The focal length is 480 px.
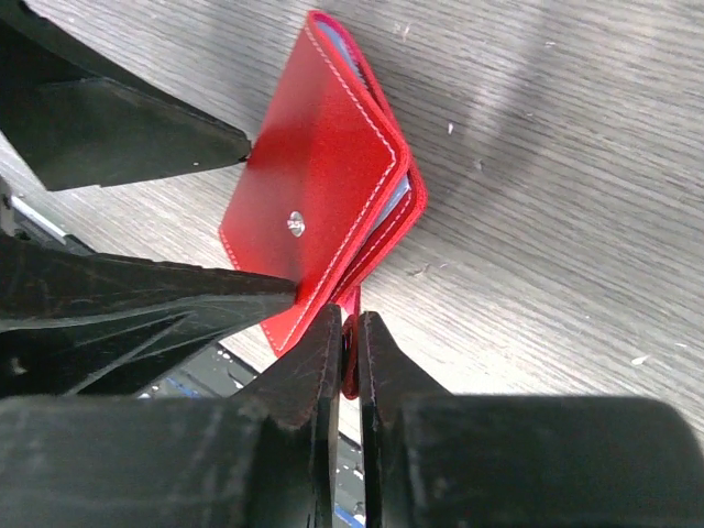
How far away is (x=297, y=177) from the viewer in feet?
0.522

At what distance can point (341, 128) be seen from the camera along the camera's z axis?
0.138 m

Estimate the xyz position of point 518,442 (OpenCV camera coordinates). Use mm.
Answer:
(11, 12, 32)

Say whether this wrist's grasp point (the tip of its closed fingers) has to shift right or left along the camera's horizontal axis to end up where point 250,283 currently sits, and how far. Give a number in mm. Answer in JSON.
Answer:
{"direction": "left", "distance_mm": 31}

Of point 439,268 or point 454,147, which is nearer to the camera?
point 454,147

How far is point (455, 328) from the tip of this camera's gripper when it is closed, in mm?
54

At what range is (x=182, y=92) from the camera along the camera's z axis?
0.215m

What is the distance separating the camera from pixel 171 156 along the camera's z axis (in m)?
0.182

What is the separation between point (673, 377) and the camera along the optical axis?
14.5cm

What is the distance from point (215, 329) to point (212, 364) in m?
0.159

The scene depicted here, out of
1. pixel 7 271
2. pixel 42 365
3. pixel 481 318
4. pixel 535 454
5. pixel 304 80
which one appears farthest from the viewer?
pixel 481 318

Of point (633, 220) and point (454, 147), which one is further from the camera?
point (454, 147)

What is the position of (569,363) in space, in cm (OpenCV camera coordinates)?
(7.5, 3.5, 16.3)

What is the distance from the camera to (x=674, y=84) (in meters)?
0.115

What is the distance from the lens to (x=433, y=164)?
0.526 feet

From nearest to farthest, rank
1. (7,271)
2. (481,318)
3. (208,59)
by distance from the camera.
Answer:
1. (7,271)
2. (481,318)
3. (208,59)

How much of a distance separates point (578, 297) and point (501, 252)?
28 millimetres

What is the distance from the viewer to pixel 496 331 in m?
0.174

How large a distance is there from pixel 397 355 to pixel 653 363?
0.318 feet

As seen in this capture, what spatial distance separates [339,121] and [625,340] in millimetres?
112

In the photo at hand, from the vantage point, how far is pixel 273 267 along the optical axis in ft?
0.578

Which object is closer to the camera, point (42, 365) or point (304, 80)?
point (42, 365)

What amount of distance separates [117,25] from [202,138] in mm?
93

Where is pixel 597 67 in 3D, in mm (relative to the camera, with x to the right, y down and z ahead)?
(64, -51, 123)

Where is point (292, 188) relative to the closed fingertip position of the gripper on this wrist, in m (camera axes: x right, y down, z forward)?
(-0.020, -0.043, 0.013)

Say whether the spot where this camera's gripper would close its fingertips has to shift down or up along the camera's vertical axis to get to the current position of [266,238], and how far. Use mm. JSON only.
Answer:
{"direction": "up", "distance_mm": 27}

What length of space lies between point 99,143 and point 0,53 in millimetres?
39
